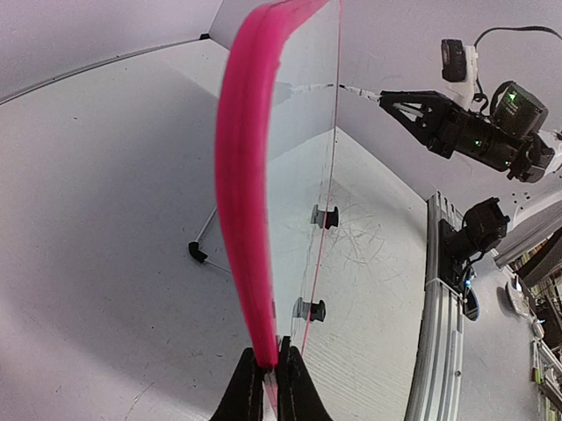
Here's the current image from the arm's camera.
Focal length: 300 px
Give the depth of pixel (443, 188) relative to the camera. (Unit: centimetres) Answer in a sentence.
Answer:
The estimated depth of pixel (443, 188) from the camera is 68.4 cm.
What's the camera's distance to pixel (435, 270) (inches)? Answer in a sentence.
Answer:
Pixel (435, 270) sits 19.9 in from the camera.
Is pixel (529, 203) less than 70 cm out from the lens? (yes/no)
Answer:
Yes.
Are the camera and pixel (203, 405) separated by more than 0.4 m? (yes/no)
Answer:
No.
